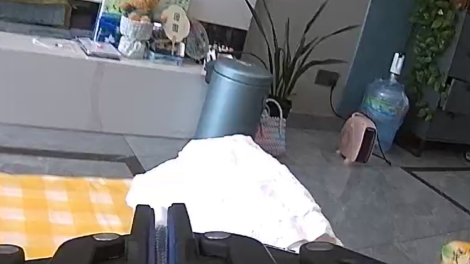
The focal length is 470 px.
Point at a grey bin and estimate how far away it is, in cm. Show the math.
Position in the image: (238, 85)
Endpoints: (206, 96), (262, 105)
Size in the image = √((262 - 206)² + (105 - 96)²) = 57 px
Real size ≈ 21.8 cm
Distance from the camera = focal length · real size / size in the image = 470 · 21.8 / 57 = 179.8 cm
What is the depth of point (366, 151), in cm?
210.8
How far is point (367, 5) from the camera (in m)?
2.35
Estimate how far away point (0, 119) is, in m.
1.63
